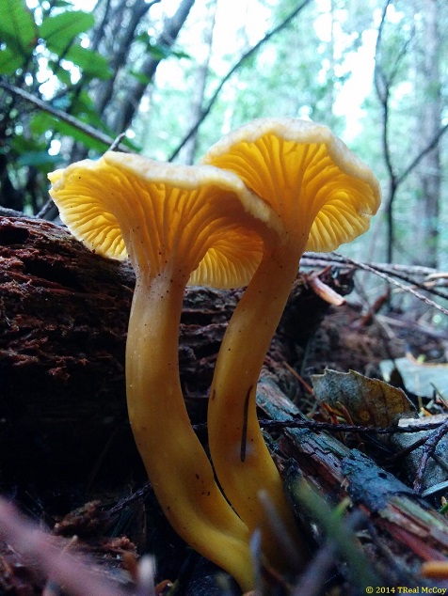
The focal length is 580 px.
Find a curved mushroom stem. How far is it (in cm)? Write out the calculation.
Location: (239, 403)
Edges: (267, 248), (270, 561)
Size in pixels = sqrt((270 - 267)^2 + (561 - 248)^2) = 313 px
True size ≈ 6.1 cm
Depth = focal length * true size / size in pixels = 580 * 6.1 / 313 = 11.3 cm
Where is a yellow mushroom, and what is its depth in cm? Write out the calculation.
Location: (308, 224)
Edges: (266, 555), (308, 122)
Size in pixels = sqrt((308 - 266)^2 + (555 - 122)^2) = 435 px
True size ≈ 8.5 cm
Depth = focal length * true size / size in pixels = 580 * 8.5 / 435 = 11.3 cm
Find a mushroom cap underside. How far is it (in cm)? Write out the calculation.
Location: (164, 215)
Edges: (53, 185), (262, 243)
Size in pixels = sqrt((262 - 53)^2 + (243 - 185)^2) = 217 px
True size ≈ 4.3 cm
Depth = focal length * true size / size in pixels = 580 * 4.3 / 217 = 11.5 cm
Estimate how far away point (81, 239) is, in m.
0.129
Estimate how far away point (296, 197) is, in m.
0.115
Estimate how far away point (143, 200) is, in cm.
11.1
